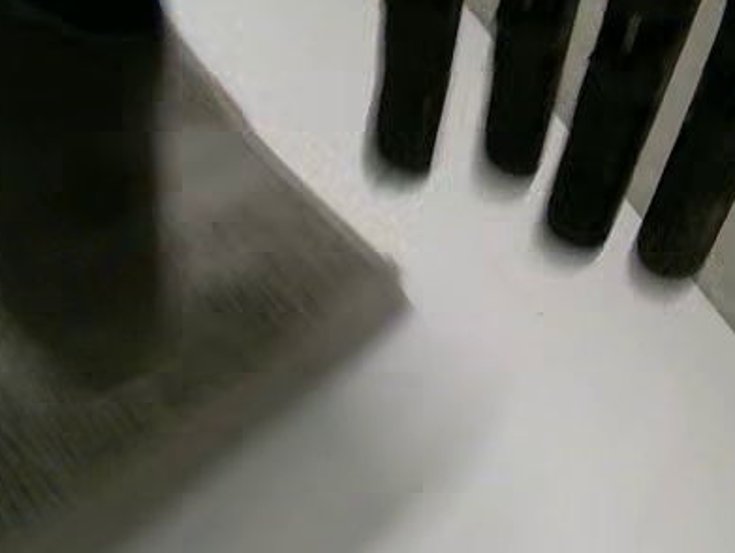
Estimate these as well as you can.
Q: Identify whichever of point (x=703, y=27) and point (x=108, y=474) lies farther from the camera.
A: point (x=703, y=27)
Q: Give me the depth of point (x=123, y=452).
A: 199 millimetres
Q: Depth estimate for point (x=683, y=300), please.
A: 557 millimetres
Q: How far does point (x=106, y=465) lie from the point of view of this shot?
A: 194 millimetres
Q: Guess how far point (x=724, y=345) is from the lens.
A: 561 millimetres
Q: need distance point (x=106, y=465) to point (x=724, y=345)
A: 506 millimetres
